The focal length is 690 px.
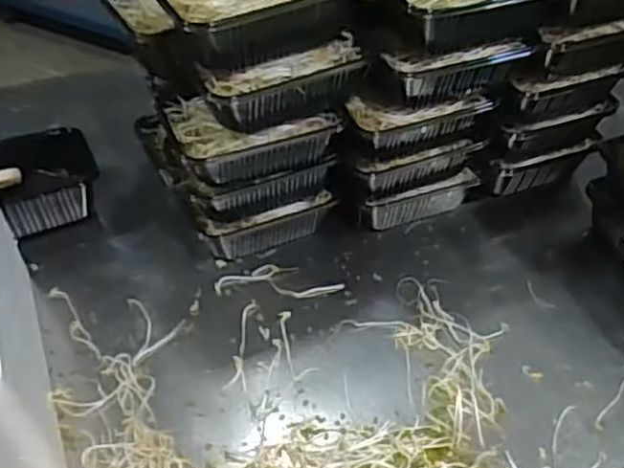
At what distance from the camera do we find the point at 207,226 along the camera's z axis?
81.2 cm

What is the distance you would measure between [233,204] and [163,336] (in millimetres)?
164

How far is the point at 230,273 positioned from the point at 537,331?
1.207 feet

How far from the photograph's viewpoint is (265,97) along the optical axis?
67.7cm

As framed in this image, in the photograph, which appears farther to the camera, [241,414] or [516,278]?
[516,278]

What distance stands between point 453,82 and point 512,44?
0.076m

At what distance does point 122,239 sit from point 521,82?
1.699 feet

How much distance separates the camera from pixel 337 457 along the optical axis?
2.156ft

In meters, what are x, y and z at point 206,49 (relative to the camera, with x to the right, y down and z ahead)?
(-0.095, -0.168, 0.659)

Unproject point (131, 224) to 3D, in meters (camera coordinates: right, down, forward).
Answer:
(-0.226, -0.011, 0.906)

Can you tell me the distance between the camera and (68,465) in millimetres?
677

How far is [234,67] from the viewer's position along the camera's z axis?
0.662 metres

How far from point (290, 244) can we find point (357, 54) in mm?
266

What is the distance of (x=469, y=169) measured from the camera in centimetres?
87.1

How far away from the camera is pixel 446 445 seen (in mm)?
673

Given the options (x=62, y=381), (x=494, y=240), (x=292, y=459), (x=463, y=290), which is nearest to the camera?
(x=292, y=459)

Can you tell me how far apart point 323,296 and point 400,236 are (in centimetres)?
13.9

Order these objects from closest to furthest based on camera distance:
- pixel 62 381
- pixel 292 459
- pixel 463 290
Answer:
1. pixel 292 459
2. pixel 62 381
3. pixel 463 290

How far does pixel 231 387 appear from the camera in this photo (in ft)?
2.387

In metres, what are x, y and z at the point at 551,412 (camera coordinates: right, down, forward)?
(0.252, 0.188, 0.701)

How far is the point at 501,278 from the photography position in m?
0.836

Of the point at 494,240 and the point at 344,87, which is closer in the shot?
the point at 344,87

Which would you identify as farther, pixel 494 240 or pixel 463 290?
pixel 494 240
